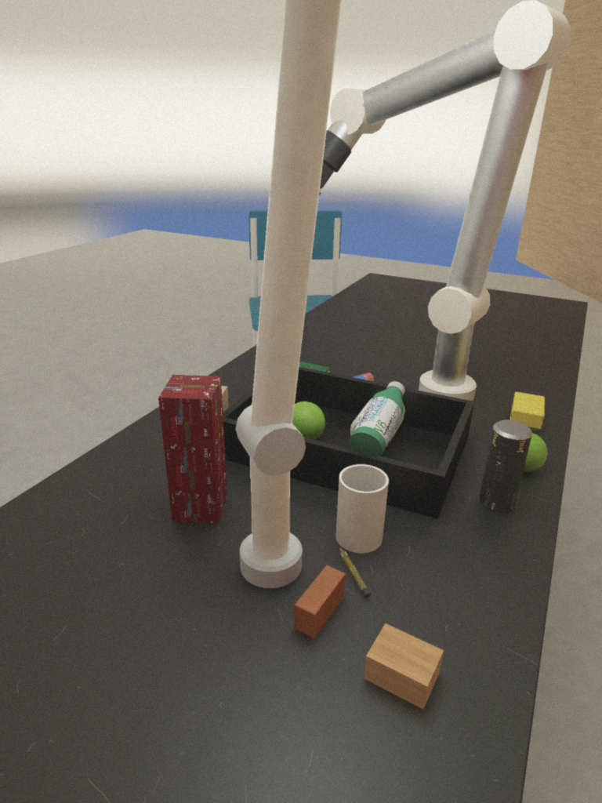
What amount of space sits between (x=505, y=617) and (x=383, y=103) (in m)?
0.96

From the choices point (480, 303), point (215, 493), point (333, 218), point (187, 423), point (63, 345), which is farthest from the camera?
point (63, 345)

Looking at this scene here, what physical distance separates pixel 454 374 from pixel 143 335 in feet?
8.82

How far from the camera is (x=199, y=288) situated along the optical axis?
4393mm

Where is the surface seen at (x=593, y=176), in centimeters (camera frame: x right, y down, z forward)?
(222.6, -170.7, 426.0)

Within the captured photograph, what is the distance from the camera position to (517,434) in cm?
78.3

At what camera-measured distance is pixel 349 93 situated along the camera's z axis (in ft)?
3.82

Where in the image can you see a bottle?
(378, 420)

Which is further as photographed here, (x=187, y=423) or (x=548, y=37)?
(x=548, y=37)

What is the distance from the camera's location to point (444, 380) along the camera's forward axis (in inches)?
45.14

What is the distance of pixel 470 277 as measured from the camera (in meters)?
1.04

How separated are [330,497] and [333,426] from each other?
21.8 cm

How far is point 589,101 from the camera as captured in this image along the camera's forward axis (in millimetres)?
4269

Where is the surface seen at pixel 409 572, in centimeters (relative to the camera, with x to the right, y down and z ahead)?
(14.1, 22.2, 72.7)

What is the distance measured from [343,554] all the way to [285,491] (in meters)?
0.15

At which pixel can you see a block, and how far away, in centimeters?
(319, 601), 63.3 centimeters

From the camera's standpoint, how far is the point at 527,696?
1.884 feet

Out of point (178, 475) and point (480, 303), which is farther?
point (480, 303)

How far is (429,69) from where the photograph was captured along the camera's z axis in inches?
39.60
